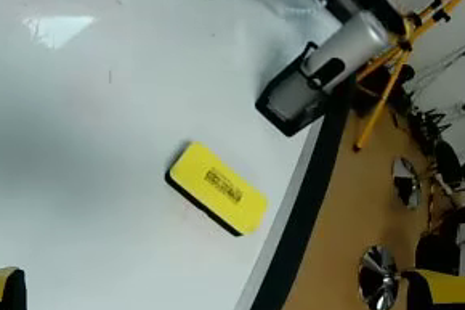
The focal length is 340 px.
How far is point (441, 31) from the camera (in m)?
2.046
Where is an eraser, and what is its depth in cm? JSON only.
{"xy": [217, 188], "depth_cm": 34.8}
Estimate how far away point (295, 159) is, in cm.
46.0
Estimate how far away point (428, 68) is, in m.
2.294
